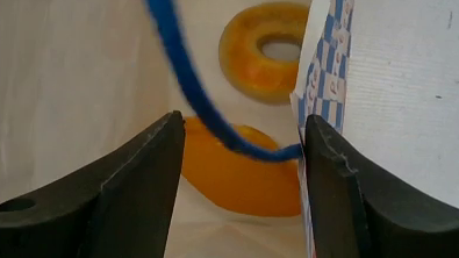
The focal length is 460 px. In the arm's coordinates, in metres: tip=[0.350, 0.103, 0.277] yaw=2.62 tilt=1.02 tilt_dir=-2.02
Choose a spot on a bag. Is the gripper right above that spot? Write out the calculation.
Bag: pixel (66, 73)
Where the gripper would land: (293, 131)
Error right in the picture ≈ -0.213 m
Error up in the picture ≈ 0.054 m
Picture right, in the arm's axes = (cos(yaw), sin(yaw)) = (cos(2.62), sin(2.62)) = (-0.867, 0.498)
Picture up, in the arm's axes = (-sin(yaw), cos(yaw)) = (-0.498, -0.867)
Move = error right · picture right + error up · picture up = -0.213 · (-0.867, 0.498) + 0.054 · (-0.498, -0.867) = (0.158, -0.153) m
Target = tip + move = (0.350, 0.103) + (0.158, -0.153) = (0.508, -0.050) m
Distance to move = √(0.158² + (-0.153)²) = 0.220 m
Lined up (within 0.02 m)? 0.220 ≥ 0.02, so no
